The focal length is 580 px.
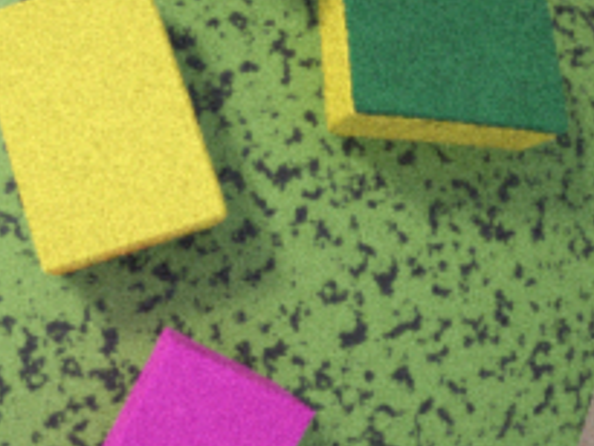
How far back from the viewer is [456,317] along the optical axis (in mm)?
273

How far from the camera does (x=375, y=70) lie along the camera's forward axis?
0.756 ft

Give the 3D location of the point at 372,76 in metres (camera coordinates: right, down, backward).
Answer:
(0.032, -0.059, -0.230)

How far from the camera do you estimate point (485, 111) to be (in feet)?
0.794

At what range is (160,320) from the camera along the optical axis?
238 millimetres

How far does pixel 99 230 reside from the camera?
0.207 metres

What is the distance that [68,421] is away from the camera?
0.223 metres

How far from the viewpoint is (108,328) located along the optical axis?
0.232 metres

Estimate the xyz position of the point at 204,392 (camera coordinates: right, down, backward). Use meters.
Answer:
(-0.029, 0.054, -0.179)

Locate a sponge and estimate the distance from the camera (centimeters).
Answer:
(97, 123), 21.1 centimeters

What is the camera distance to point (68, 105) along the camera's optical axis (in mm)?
209
